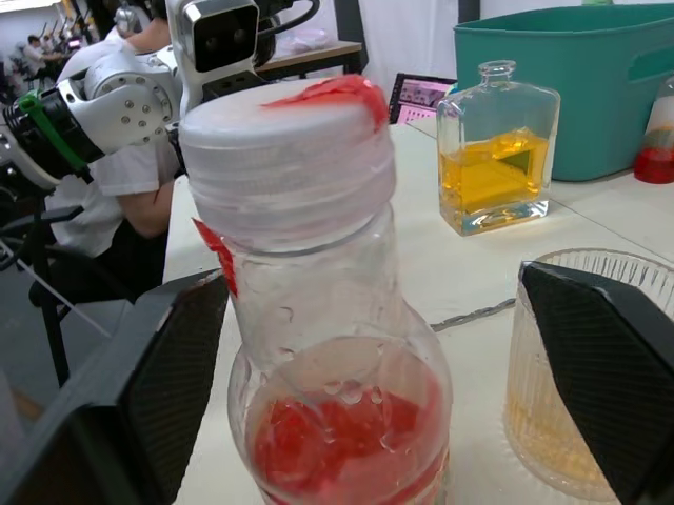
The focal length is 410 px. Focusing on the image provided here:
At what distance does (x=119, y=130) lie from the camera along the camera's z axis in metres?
0.326

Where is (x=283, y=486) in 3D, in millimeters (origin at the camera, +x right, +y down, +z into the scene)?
(-13, 59, 102)

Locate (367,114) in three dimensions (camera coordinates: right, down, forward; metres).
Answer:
(0.005, -0.021, 0.064)

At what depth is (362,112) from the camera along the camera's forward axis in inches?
2.53

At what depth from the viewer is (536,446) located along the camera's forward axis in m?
0.193

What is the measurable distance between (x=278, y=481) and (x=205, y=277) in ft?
0.182

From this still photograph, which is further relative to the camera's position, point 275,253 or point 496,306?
point 496,306

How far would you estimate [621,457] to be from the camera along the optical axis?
2.71 inches

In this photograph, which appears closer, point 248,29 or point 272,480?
point 272,480

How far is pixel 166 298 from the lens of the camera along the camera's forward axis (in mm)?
74

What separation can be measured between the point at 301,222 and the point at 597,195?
1.503 feet

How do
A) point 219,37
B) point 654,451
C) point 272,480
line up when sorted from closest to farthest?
1. point 654,451
2. point 272,480
3. point 219,37

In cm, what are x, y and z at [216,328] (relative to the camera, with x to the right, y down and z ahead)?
(-2.6, 1.7, 9.0)

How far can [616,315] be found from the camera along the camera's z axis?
6.8 centimetres

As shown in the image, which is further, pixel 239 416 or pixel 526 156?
pixel 526 156

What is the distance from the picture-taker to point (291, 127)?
61mm

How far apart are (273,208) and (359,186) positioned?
0.014 meters

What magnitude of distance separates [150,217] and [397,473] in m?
0.952

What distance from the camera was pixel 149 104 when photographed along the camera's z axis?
0.324 metres

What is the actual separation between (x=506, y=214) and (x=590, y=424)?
34.3cm

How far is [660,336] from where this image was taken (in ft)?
0.209

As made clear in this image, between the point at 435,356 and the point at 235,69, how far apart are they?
8.70 inches

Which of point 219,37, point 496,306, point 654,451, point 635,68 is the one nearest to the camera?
point 654,451
